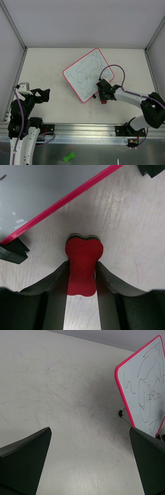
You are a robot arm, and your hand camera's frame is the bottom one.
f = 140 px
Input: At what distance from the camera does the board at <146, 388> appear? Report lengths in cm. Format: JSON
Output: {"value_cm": 39}
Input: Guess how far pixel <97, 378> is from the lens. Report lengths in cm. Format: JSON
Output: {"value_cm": 53}
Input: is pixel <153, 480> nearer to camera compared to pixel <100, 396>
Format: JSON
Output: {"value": true}
